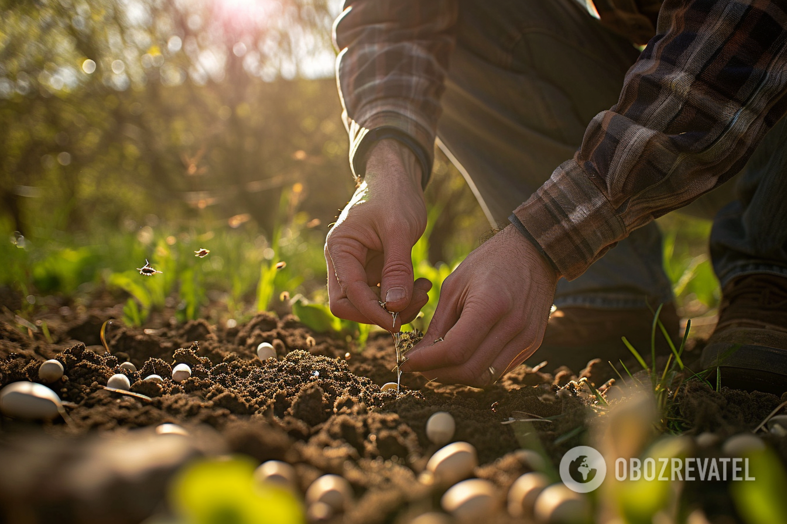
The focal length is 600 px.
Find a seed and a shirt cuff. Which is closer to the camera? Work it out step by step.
Seed: at (452, 464), depth ≈ 46.3 cm
Shirt cuff: at (571, 220), depth ≈ 68.5 cm
Depths: 46.3 < 68.5
Closer to the camera: seed
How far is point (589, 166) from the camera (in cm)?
68.2
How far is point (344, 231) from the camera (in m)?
0.74
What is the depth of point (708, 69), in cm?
64.6
